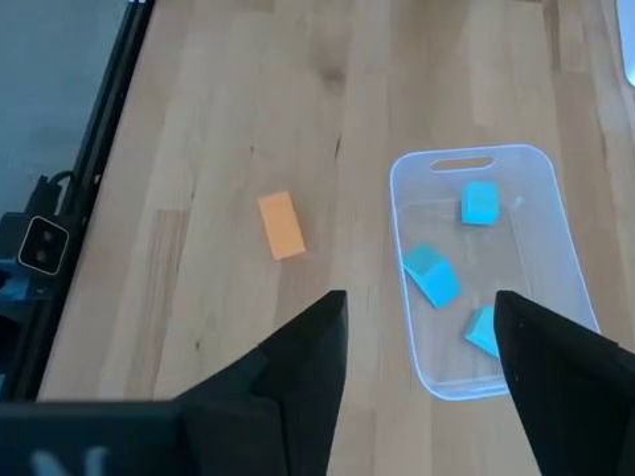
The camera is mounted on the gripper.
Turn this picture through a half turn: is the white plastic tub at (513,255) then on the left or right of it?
left
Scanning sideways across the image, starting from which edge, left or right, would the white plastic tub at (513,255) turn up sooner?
right
